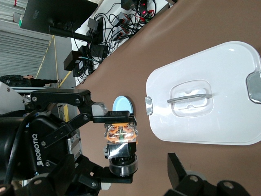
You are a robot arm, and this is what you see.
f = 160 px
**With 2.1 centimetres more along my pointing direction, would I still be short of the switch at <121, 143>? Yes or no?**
No.

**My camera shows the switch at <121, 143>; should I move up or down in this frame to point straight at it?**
Up.

